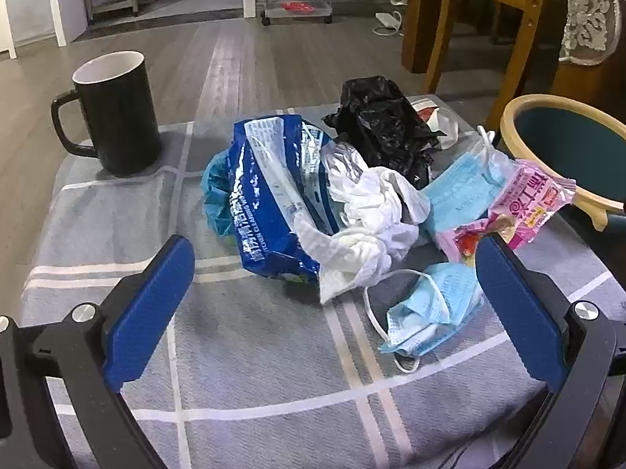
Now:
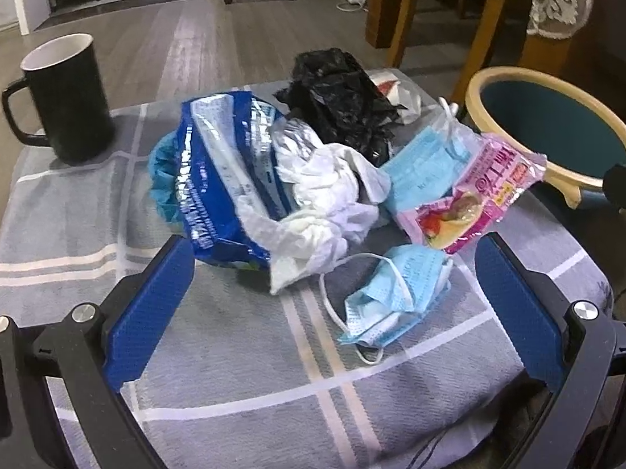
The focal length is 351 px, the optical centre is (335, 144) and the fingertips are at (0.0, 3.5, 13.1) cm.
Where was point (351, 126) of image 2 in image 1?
[394, 151]
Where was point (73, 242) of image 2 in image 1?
[120, 250]
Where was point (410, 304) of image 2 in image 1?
[446, 317]
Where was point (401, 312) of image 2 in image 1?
[438, 324]
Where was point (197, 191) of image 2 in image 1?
[250, 207]
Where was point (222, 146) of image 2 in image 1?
[275, 166]
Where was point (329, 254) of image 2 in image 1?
[375, 268]
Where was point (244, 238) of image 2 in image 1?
[297, 252]
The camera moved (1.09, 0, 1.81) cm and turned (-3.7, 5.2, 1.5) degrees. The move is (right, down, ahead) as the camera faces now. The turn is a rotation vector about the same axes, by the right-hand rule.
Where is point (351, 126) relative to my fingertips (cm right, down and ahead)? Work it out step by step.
Match in image 1: (394, 151)
Lens distortion: small
Without the rotation = (394, 151) rotated by (3.7, -5.2, -1.5) degrees = (362, 127)
Parallax in x = 362 - 351 = 11 px
Pixels from centre = 362 - 335 = 27 px
Depth = (focal length * move right - pixels from centre * move ahead) / parallax = (351 * 1.09 - 27 * 1.81) / 11 = (382.59 - 48.87) / 11 = 333.72 / 11 = 30.3 cm
Right of the camera = (x - centre x) * depth / focal length = (351 - 335) * 30.3 / 351 = 1.4 cm
Down from the camera = (y - centre y) * depth / focal length = (126 - 144) * 30.3 / 351 = -1.6 cm
Offset = (right, down, depth) - fingertips = (1.4, -1.6, 30.3) - (0.0, 3.5, 13.1) = (1.4, -5.1, 17.2) cm
Between the fingers? no
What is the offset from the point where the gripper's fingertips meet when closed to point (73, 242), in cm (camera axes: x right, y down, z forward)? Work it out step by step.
Match in image 1: (120, 250)
Lens distortion: too large to triangulate
Depth by eye ~ 22.1 cm
Right of the camera ~ -21.5 cm
Down from the camera ~ 8.1 cm
Offset = (right, down, depth) - fingertips = (-21.5, 8.1, 22.1) - (0.0, 3.5, 13.1) = (-21.5, 4.6, 9.0) cm
Between the fingers? no
